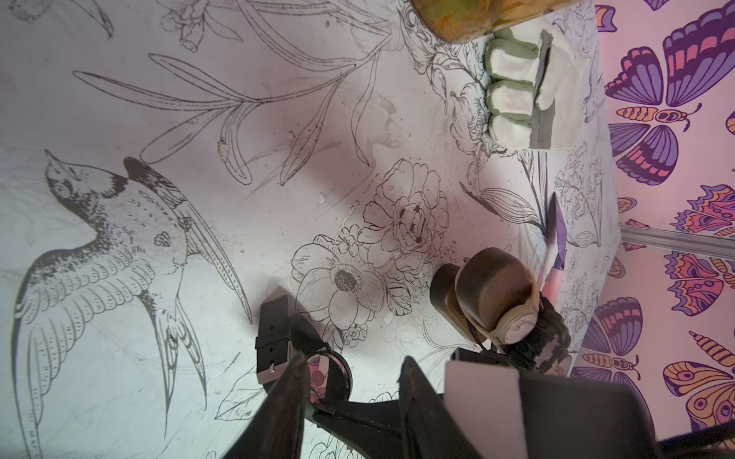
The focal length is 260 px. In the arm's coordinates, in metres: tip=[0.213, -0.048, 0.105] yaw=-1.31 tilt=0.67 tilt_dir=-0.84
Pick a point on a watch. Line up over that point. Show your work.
Watch: at (274, 333)
Spot straight below the gripper: (272, 282)
Error right in the picture ≈ -0.008 m
Error up in the picture ≈ -0.021 m
Picture right, in the arm's axes = (cos(yaw), sin(yaw)) = (cos(-1.31), sin(-1.31)) = (0.258, -0.966)
Picture up, in the arm's axes = (-sin(yaw), cos(yaw)) = (0.966, 0.258)
Move = error right × picture right + error up × picture up = -0.008 × (0.258, -0.966) + (-0.021) × (0.966, 0.258) = (-0.022, 0.002) m
Goal = tip + move = (0.213, -0.048) + (-0.022, 0.002) = (0.191, -0.046) m
Length of the move = √((-0.022)² + 0.002²) = 0.022 m
Lined up before moving (within 0.02 m)? 0.022 ≥ 0.02, so no
